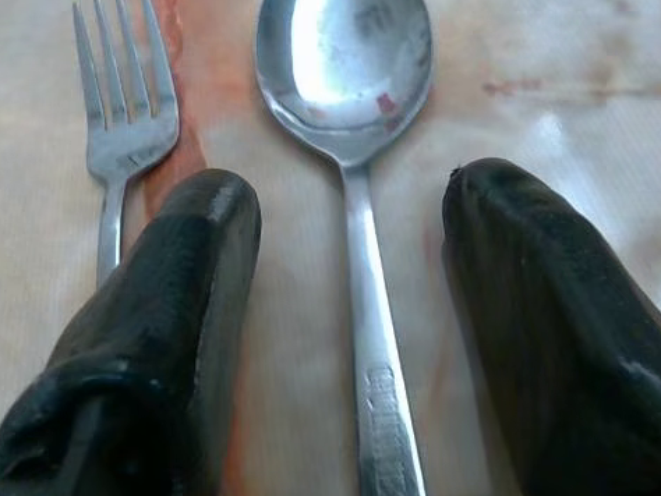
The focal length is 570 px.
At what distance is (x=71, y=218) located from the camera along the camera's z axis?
12.3cm

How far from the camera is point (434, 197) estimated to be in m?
0.109

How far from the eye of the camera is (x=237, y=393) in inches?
3.75

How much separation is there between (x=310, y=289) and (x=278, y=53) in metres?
0.056

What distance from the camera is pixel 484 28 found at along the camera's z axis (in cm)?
13.4

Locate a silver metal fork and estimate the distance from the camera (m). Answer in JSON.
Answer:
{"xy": [116, 131], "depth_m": 0.132}

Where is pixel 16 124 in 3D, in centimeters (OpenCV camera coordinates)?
(-8.0, -3.1, 14.3)

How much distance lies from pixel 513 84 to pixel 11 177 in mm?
118

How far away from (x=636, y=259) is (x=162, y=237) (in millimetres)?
79

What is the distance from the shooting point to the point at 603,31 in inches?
5.06

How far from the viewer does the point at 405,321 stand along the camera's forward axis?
9.6 cm

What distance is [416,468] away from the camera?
3.26 inches

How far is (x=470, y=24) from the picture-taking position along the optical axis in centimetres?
13.6

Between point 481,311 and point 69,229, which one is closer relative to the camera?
point 481,311

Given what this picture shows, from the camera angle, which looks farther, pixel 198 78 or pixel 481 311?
pixel 198 78

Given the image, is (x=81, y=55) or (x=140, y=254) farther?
(x=81, y=55)

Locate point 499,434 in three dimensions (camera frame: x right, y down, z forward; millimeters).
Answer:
(26, 28, 84)
